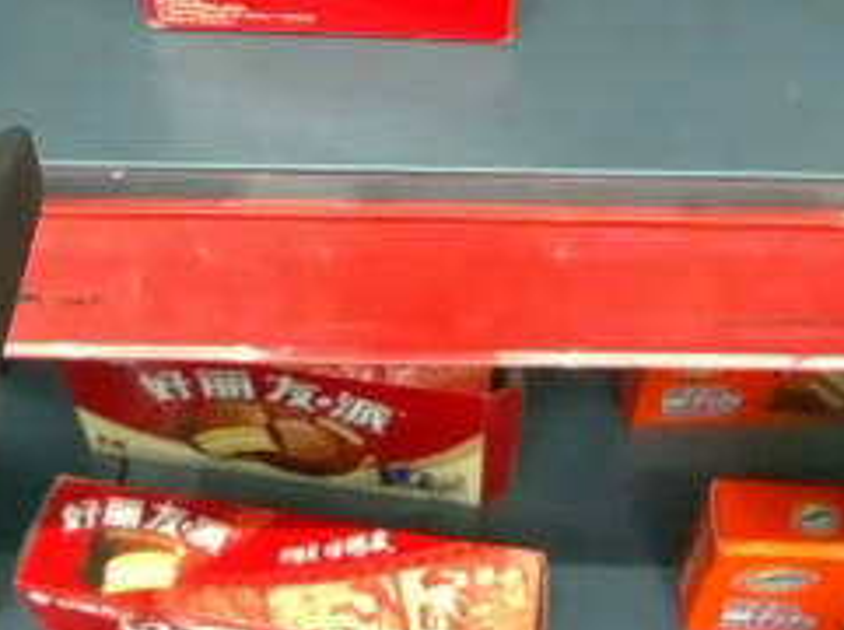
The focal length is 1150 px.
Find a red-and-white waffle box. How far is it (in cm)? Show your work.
Pixel: (404, 432)
Endpoints: (84, 427), (515, 436)
Size in pixels = sqrt((515 - 84)**2 + (436 - 427)**2) = 431 px
Physical size ~ 26.5 cm
Depth = focal length * physical size / size in pixels = 1150 * 26.5 / 431 = 70.7 cm
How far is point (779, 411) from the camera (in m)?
0.71
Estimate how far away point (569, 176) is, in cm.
29.7
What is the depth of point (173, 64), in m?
0.32
